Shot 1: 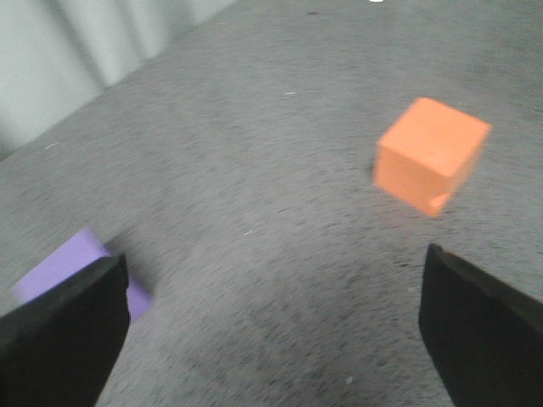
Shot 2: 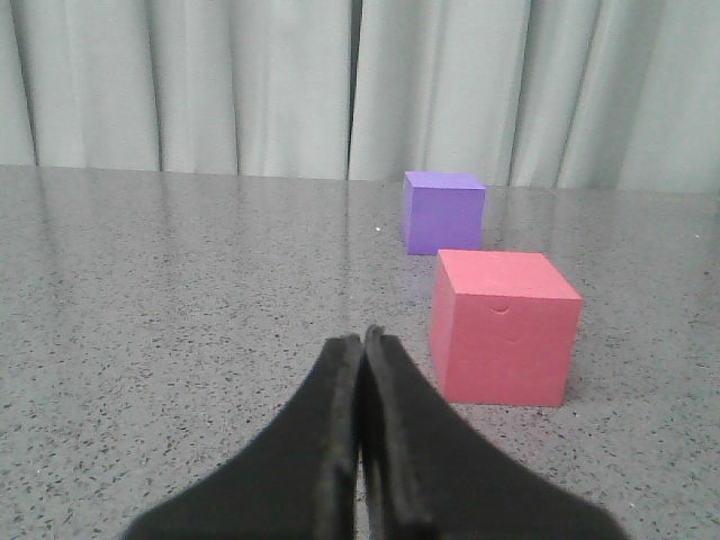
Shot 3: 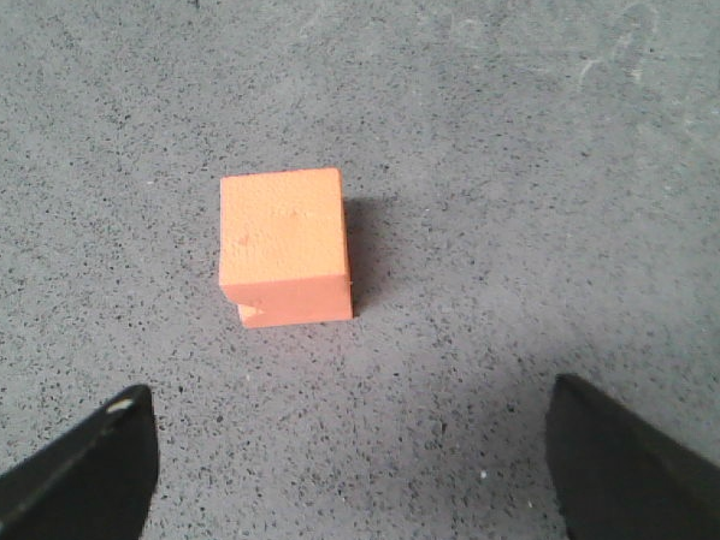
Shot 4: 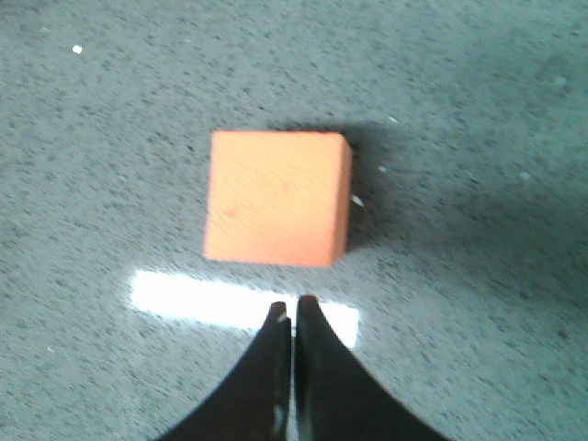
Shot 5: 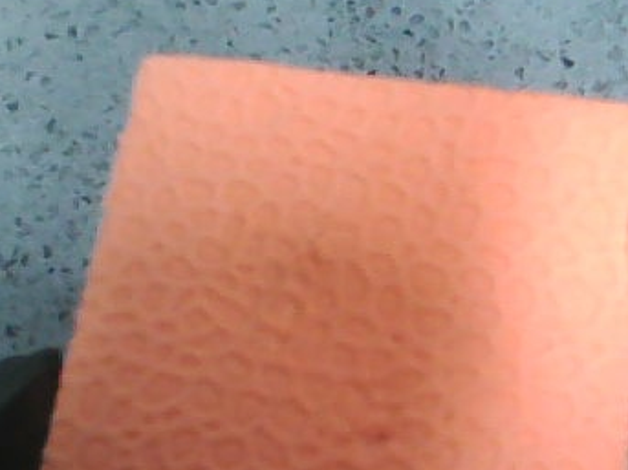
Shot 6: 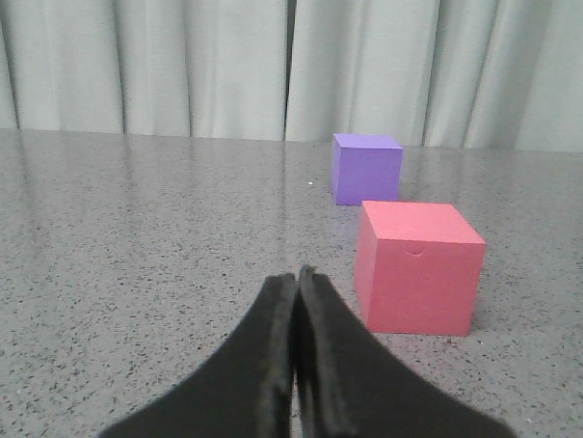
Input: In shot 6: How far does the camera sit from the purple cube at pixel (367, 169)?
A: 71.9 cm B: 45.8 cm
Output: B: 45.8 cm
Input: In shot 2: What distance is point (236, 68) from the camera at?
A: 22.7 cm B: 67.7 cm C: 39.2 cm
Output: B: 67.7 cm
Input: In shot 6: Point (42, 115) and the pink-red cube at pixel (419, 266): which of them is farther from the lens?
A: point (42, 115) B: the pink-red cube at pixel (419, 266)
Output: A: point (42, 115)
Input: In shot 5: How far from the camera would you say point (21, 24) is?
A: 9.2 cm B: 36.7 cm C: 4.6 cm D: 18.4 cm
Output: D: 18.4 cm
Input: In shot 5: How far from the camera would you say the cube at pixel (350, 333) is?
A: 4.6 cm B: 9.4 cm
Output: B: 9.4 cm
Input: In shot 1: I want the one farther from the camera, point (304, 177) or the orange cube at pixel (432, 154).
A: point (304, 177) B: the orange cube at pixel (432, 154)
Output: A: point (304, 177)
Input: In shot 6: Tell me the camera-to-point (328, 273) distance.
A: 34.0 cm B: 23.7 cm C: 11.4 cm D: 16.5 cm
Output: A: 34.0 cm
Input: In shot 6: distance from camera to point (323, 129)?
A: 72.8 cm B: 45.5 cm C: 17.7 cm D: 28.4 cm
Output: A: 72.8 cm
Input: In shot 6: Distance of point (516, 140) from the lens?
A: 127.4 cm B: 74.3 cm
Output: B: 74.3 cm
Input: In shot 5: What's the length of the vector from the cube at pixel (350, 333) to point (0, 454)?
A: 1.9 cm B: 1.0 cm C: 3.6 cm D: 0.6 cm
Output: C: 3.6 cm
